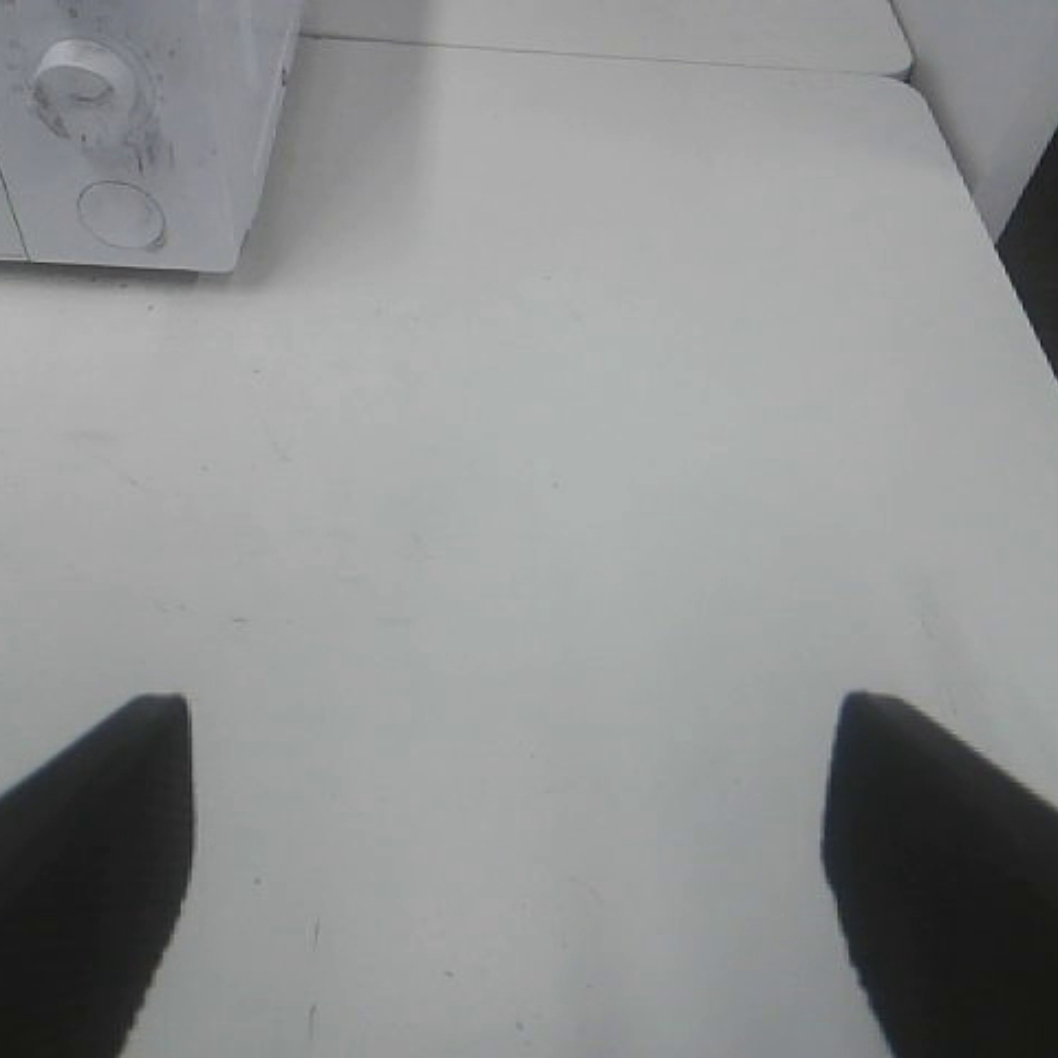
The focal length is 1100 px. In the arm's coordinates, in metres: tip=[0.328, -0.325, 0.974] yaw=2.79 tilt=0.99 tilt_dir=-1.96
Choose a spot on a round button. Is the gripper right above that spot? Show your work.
Round button: at (122, 214)
Spot straight below the gripper: below the picture
Gap right in the picture ≈ -0.150 m
Gap up in the picture ≈ 0.334 m
Picture right, in the arm's axes = (cos(yaw), sin(yaw)) = (cos(2.79), sin(2.79)) = (-0.939, 0.344)
Picture up, in the arm's axes = (-sin(yaw), cos(yaw)) = (-0.344, -0.939)
Move = gap right × picture right + gap up × picture up = -0.150 × (-0.939, 0.344) + 0.334 × (-0.344, -0.939) = (0.026, -0.365) m
Target = tip + move = (0.328, -0.325) + (0.026, -0.365) = (0.354, -0.690) m
Distance to move = √(0.026² + (-0.365)²) = 0.366 m
Lined up (within 0.02 m)? 0.366 ≥ 0.02, so no
